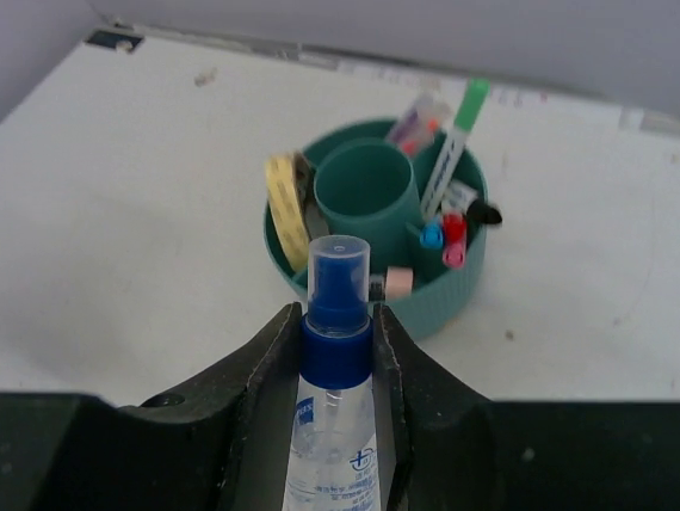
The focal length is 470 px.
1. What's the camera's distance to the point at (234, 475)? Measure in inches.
2.6 inches
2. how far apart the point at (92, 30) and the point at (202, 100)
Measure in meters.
0.306 meters
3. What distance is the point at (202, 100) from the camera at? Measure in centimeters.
56.4 centimeters
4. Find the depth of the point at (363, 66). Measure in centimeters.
54.4 centimeters
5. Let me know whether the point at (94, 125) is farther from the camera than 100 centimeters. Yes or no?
no
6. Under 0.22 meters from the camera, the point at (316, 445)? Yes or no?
yes
